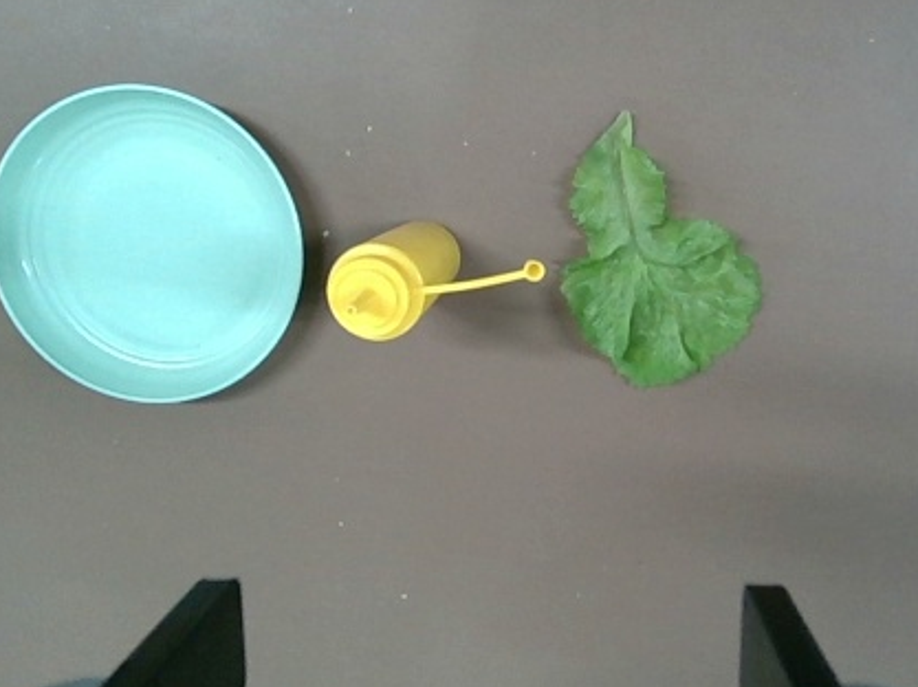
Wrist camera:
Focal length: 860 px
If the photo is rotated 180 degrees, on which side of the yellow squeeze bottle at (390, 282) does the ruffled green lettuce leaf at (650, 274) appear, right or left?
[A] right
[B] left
B

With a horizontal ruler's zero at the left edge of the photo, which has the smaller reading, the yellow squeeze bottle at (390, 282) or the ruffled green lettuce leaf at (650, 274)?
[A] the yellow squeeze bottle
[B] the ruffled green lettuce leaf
A

